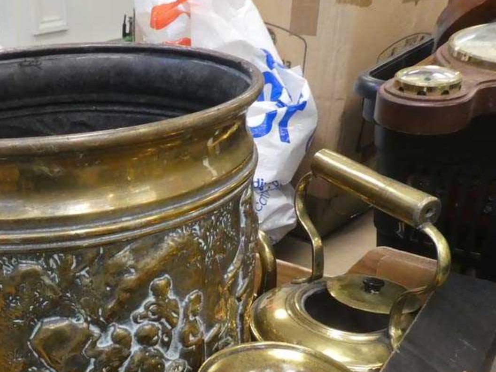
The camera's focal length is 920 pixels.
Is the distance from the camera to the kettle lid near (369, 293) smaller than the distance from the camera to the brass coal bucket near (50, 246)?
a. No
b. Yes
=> a
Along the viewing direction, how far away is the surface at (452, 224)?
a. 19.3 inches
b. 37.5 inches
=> b
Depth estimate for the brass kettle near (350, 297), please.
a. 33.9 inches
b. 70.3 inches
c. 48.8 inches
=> a
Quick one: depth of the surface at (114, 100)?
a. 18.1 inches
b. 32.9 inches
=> b
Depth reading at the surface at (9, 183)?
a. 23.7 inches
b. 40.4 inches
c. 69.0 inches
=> a
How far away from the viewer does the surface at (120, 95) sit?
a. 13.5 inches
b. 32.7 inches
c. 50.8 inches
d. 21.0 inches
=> b
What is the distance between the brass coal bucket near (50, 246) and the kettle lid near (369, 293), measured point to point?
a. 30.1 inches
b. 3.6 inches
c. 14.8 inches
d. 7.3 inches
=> c
